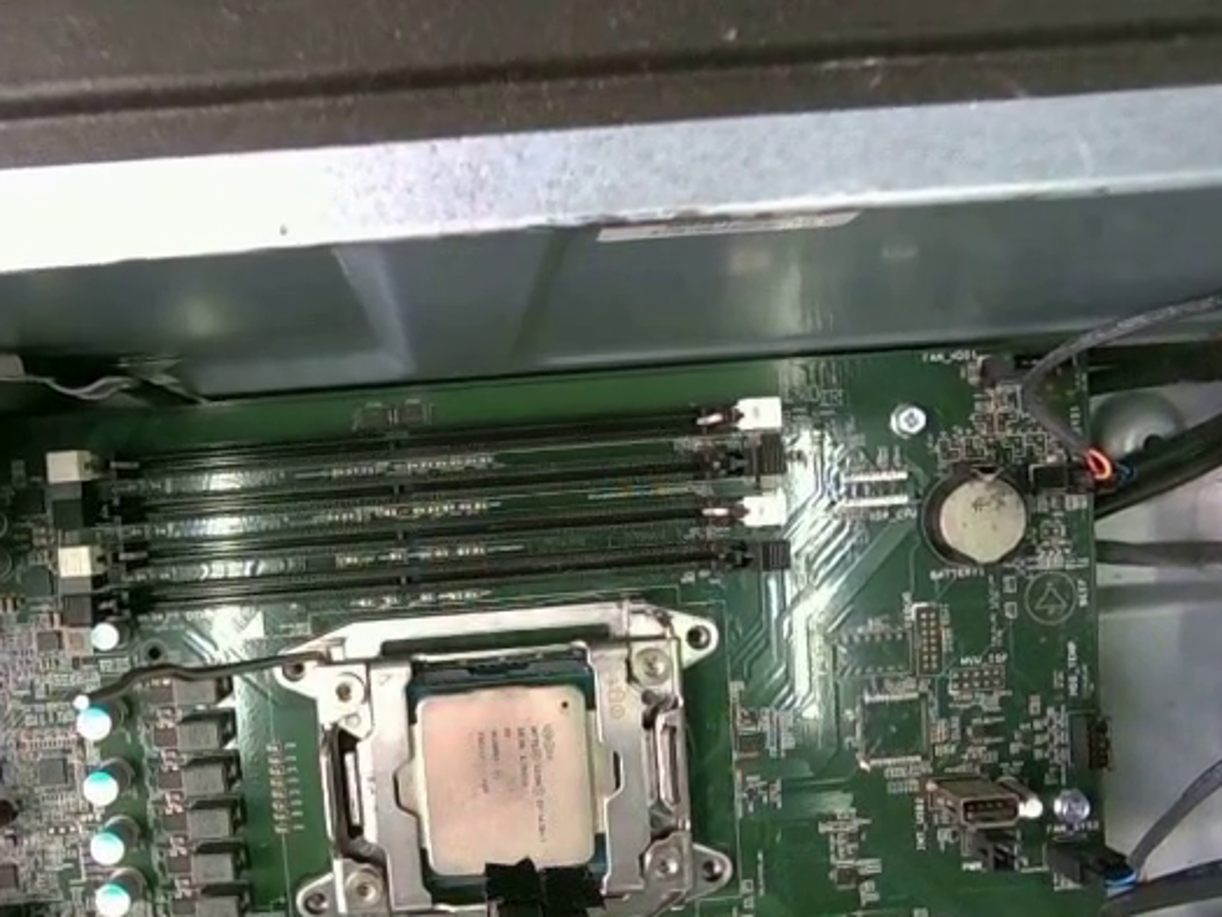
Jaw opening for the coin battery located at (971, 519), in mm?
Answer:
24 mm.
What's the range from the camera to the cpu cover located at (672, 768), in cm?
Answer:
21.1 cm.
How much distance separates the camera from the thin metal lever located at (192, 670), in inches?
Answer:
8.2 in.
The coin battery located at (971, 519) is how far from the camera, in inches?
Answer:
8.2 in.
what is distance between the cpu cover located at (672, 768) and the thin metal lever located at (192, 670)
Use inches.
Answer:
4.4 in.
